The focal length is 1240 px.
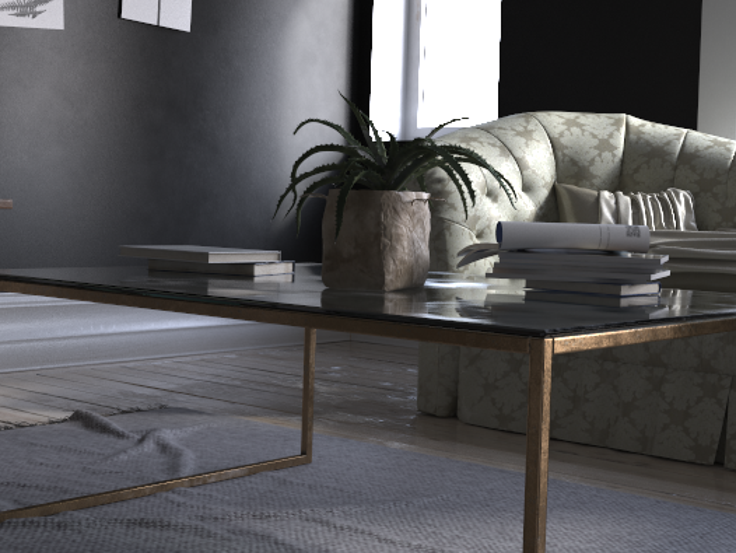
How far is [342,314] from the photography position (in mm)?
1936

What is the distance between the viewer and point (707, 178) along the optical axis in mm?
4680

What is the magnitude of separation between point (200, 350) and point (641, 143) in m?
2.32

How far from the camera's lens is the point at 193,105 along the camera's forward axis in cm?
583

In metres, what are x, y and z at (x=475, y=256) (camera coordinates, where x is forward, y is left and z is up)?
(2.66, -0.23, 0.04)

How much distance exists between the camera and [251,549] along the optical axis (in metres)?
2.60

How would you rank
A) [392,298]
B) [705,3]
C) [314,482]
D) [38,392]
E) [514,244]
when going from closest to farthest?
1. [392,298]
2. [514,244]
3. [314,482]
4. [38,392]
5. [705,3]

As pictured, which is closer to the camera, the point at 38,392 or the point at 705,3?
the point at 38,392

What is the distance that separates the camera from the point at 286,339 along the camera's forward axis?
6.35 meters

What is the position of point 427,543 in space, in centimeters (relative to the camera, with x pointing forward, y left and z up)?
(268, -13, -57)

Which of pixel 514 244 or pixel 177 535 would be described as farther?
pixel 177 535

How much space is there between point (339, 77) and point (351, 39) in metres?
0.23

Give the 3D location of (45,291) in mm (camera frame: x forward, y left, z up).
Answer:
(2439, 634, -30)

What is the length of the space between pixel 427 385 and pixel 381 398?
417mm

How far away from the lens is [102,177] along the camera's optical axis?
17.9 ft

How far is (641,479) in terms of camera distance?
11.3ft

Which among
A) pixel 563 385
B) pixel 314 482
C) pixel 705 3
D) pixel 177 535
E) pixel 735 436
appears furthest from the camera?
pixel 705 3

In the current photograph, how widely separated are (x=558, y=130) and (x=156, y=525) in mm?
2636

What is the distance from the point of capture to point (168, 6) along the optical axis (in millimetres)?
5657

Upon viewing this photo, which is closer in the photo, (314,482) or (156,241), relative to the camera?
(314,482)

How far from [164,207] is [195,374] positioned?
91 cm

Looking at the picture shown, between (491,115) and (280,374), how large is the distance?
81.1 inches

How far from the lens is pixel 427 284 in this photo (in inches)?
103
